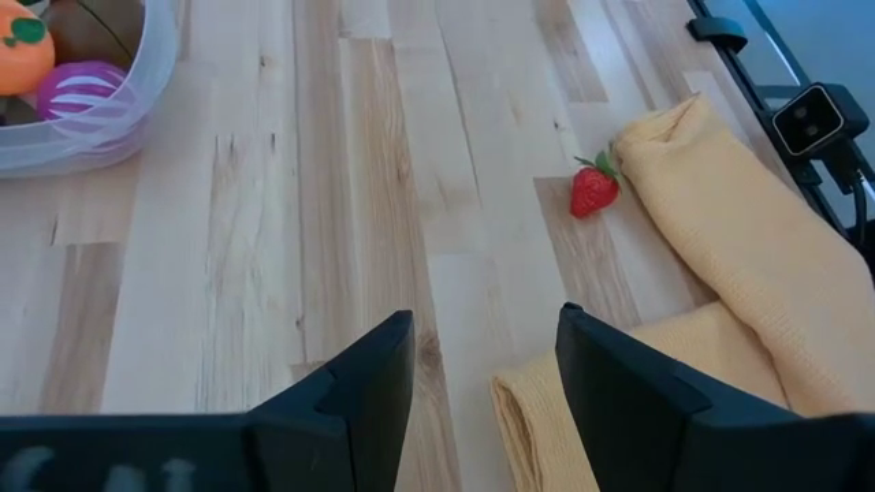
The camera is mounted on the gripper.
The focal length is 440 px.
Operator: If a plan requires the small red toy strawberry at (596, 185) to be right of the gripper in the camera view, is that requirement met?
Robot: yes
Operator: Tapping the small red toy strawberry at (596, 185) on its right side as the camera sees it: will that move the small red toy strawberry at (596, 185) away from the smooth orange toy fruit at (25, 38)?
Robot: no
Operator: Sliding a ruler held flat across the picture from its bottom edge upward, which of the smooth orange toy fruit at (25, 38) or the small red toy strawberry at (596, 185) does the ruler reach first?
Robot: the small red toy strawberry
